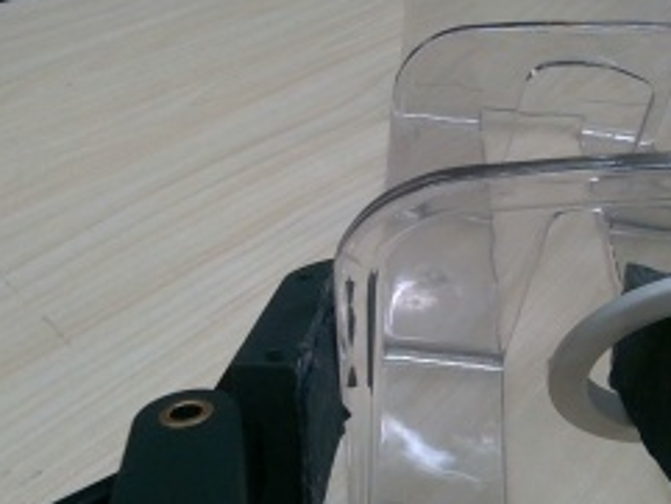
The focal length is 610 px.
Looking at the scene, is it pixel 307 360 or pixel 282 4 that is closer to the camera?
pixel 307 360

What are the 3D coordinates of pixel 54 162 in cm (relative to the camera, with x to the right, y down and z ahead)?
(-13.1, -4.2, 31.1)

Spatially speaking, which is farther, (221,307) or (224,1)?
(224,1)

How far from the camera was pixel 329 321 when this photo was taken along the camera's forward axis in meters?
0.088

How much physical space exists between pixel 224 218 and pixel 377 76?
0.146m

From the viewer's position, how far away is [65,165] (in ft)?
1.017

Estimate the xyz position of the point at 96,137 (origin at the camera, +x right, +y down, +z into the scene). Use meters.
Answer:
(-0.118, -0.057, 0.326)

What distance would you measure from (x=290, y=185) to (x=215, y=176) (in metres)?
0.036

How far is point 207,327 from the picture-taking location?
23.7 cm

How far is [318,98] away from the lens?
35.1cm

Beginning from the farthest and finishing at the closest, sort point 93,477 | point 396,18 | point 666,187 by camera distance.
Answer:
point 396,18 > point 93,477 > point 666,187

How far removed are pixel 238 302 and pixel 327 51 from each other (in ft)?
0.688

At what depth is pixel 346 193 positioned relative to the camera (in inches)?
11.47

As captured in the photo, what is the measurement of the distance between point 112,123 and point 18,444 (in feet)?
0.593

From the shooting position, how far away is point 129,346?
23.3 cm

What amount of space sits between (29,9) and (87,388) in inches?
12.19

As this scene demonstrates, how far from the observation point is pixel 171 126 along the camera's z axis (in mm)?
332

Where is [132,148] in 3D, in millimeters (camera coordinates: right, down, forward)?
(-99, -51, 319)

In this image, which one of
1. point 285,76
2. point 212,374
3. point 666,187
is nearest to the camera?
point 666,187

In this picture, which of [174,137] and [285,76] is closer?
[174,137]

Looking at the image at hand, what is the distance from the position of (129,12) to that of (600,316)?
42.2cm

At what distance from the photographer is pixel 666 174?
70 mm

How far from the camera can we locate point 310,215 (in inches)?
11.07
